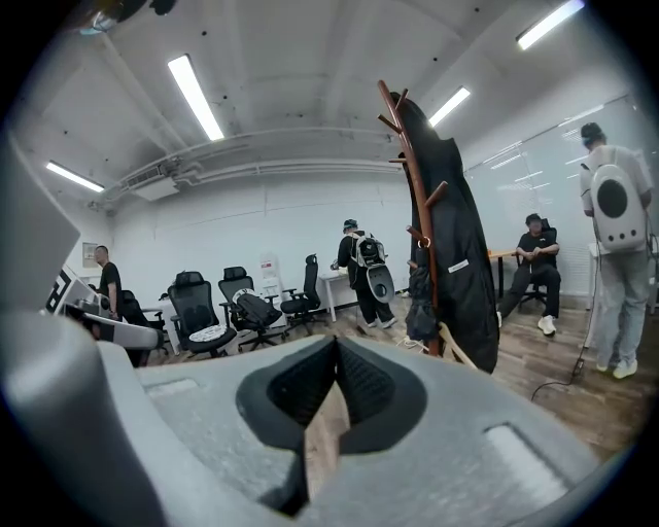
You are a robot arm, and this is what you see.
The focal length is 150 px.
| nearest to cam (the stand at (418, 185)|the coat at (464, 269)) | the coat |
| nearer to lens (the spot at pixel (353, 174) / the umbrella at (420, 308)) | the umbrella at (420, 308) |
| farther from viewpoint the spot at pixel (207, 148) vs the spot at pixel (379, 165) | the spot at pixel (379, 165) |
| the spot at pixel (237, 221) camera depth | 2.8 m |
